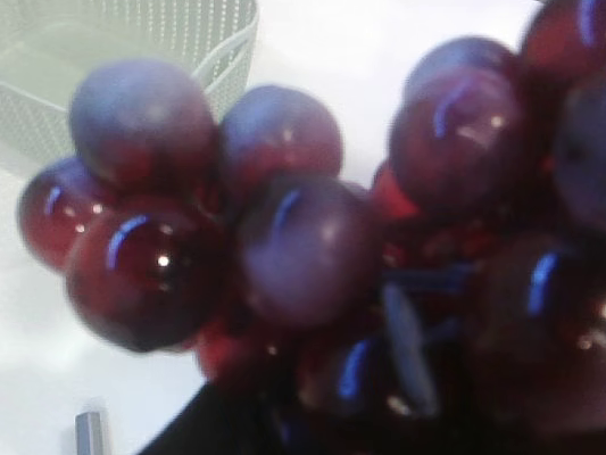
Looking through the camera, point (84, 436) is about 27.0 cm away.
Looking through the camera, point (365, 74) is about 45.0 cm away.
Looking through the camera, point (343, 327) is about 7.8 cm away.
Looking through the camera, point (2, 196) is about 34.9 cm away.
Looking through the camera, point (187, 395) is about 29.6 cm away.
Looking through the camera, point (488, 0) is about 52.5 cm away.
